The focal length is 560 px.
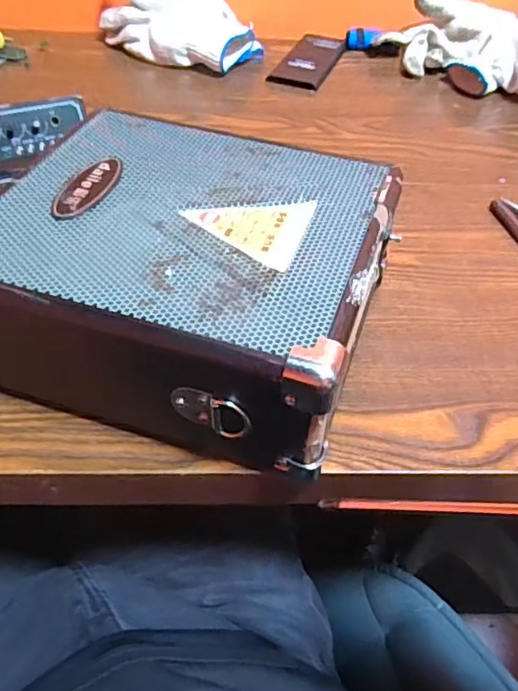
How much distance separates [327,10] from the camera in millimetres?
776

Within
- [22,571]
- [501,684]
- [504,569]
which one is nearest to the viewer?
[501,684]

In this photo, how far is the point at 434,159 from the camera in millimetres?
590

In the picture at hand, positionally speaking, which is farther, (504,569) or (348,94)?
(504,569)

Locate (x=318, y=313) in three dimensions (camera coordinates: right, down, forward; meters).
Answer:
(0.031, -0.016, 0.290)

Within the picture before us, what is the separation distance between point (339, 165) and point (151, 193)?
0.422 feet

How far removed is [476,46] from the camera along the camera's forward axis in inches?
28.35

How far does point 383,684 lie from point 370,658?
23 millimetres

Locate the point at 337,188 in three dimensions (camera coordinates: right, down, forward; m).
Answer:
(0.051, -0.101, 0.369)

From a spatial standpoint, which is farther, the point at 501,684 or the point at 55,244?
the point at 501,684

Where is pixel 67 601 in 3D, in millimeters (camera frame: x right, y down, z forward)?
(-145, 195, 416)

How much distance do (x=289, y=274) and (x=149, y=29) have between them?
0.548 m

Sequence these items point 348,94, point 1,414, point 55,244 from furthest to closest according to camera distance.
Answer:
point 348,94, point 1,414, point 55,244

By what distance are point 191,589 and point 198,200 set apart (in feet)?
0.962

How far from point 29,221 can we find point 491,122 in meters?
0.555

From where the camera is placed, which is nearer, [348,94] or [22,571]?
[22,571]

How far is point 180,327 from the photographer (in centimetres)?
28.3

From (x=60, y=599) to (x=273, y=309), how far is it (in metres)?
0.294

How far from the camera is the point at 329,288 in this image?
303mm

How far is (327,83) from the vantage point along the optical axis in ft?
2.277

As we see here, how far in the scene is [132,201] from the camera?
35.5 centimetres

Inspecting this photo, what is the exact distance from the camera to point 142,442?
353 millimetres

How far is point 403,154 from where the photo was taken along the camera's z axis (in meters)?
0.594
